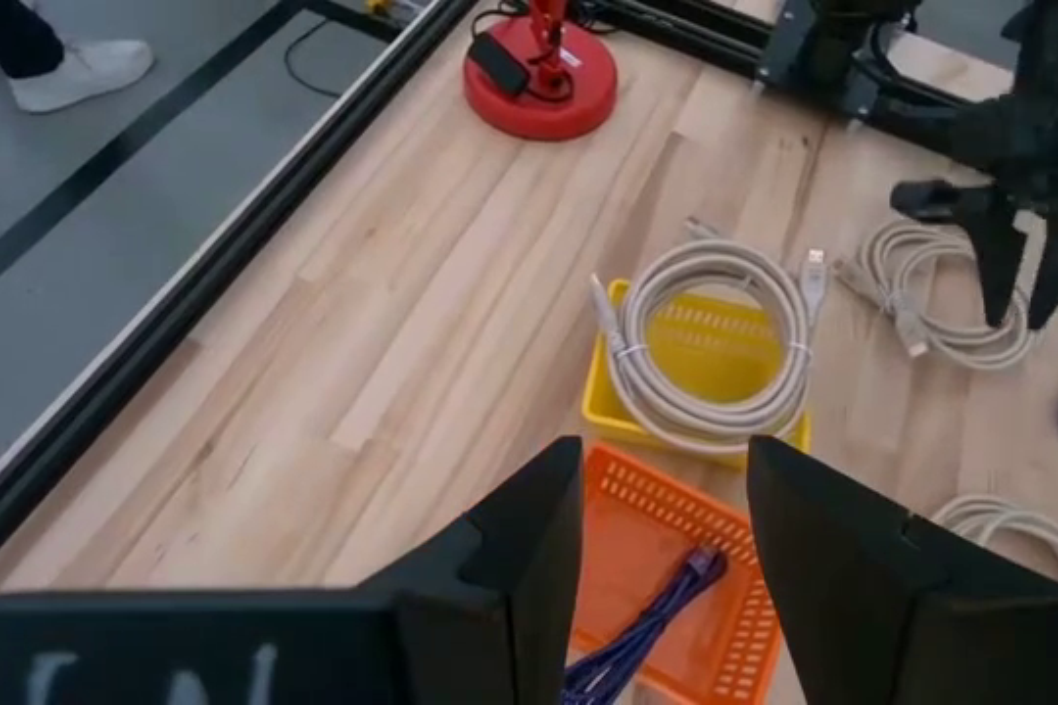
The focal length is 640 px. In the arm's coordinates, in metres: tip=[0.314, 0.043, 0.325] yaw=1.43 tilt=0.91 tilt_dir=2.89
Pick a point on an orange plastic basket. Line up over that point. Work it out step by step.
Orange plastic basket: pixel (710, 664)
Going straight down, the gripper lands at: (551, 671)
Gap right in the picture ≈ 0.100 m
Gap up in the picture ≈ 0.005 m
Picture right, in the arm's axes = (cos(yaw), sin(yaw)) = (cos(1.43), sin(1.43)) = (0.140, 0.990)
Picture up, in the arm's axes = (-sin(yaw), cos(yaw)) = (-0.990, 0.140)
Move = gap right × picture right + gap up × picture up = 0.100 × (0.140, 0.990) + 0.005 × (-0.990, 0.140) = (0.009, 0.100) m
Target = tip + move = (0.314, 0.043) + (0.009, 0.100) = (0.323, 0.143) m
Length of the move = √(0.009² + 0.100²) = 0.100 m
Lined up already (within 0.02 m)? 0.100 ≥ 0.02, so no
